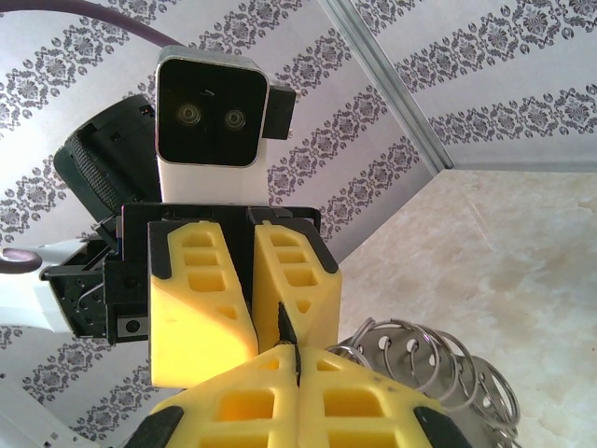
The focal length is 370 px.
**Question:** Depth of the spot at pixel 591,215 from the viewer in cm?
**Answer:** 42.7 cm

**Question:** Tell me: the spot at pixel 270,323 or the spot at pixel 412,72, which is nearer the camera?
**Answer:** the spot at pixel 270,323

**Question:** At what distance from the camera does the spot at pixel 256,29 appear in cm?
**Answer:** 69.7 cm

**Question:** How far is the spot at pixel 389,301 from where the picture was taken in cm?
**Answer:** 55.3 cm

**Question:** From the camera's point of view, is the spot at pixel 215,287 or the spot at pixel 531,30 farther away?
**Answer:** the spot at pixel 531,30

